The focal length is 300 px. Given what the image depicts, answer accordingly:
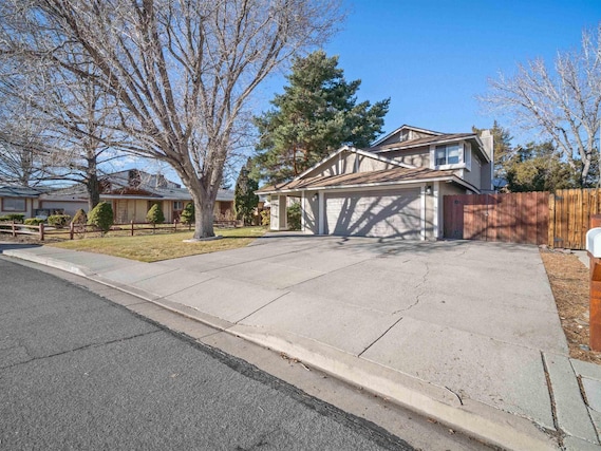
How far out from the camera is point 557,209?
9.82 meters

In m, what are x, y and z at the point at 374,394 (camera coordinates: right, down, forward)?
(0.68, 1.54, 2.68)

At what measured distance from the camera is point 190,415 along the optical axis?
2.38 metres

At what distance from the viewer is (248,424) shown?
228 cm

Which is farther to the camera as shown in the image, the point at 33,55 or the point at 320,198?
the point at 320,198

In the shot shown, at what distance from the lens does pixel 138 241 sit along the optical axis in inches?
539

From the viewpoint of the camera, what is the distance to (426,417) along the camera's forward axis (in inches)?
93.0

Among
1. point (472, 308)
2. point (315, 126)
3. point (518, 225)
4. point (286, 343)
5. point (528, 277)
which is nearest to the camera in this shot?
point (286, 343)

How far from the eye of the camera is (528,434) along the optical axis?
2005 millimetres

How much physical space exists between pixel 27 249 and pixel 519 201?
19.4 m

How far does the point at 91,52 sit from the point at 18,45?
65.2 inches

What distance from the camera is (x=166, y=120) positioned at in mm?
11294

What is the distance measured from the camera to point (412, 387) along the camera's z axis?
2.58 metres

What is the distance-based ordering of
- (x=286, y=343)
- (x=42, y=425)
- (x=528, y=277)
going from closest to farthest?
(x=42, y=425) → (x=286, y=343) → (x=528, y=277)

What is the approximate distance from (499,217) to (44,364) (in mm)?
13948

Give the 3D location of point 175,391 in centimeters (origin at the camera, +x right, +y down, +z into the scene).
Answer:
(-111, 148, 270)

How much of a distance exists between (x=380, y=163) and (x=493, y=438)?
579 inches

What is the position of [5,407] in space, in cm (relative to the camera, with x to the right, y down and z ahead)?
(-238, 147, 249)

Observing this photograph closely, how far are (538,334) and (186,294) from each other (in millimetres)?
5447

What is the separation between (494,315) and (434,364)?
1708 millimetres

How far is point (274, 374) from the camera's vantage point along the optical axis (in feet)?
9.91

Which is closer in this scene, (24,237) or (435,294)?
(435,294)

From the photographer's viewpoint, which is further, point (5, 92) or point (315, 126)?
point (315, 126)
